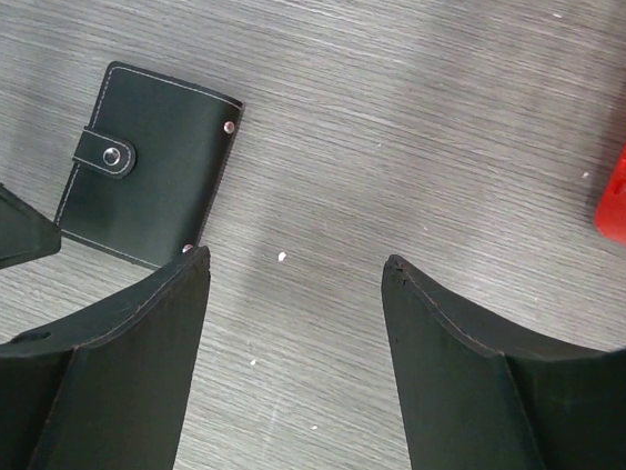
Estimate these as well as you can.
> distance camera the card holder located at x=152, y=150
approx. 9.4 in
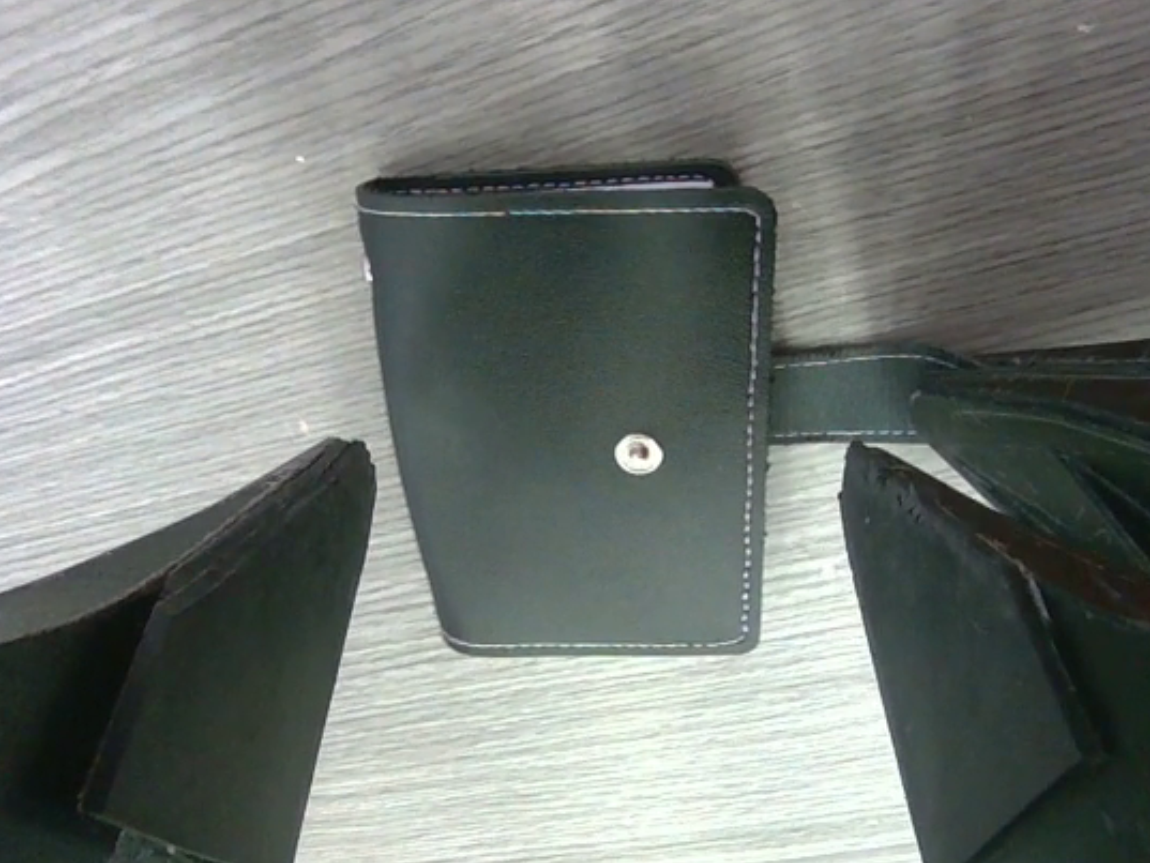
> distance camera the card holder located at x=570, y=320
approx. 6.2 in
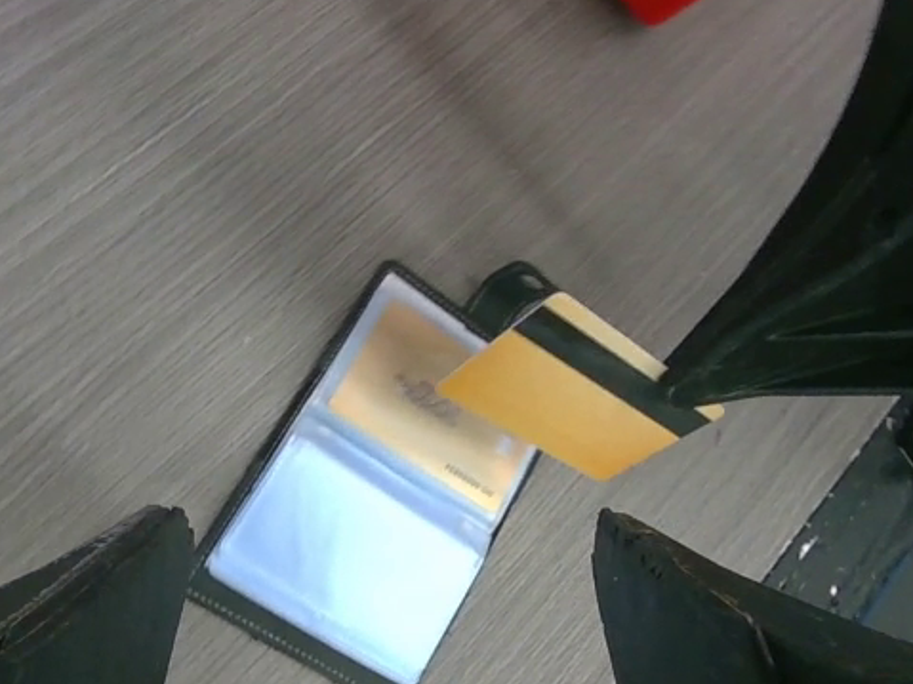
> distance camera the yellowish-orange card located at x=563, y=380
approx. 9.2 in
